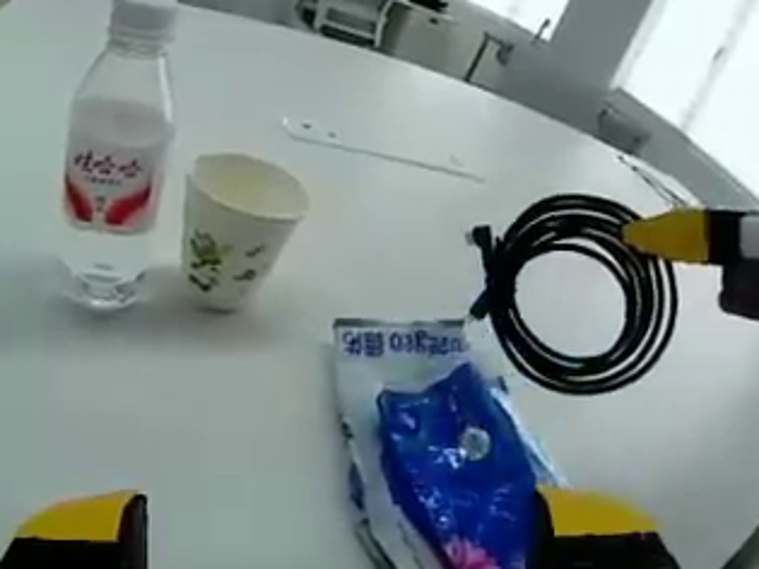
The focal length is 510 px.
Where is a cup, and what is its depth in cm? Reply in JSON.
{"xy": [239, 237], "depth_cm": 27.6}
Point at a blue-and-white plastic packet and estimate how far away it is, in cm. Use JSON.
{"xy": [449, 466], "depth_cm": 26.1}
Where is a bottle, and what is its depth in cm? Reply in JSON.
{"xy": [121, 109], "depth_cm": 20.8}
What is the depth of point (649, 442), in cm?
36.9
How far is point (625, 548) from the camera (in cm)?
7.6
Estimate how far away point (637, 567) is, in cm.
6.9
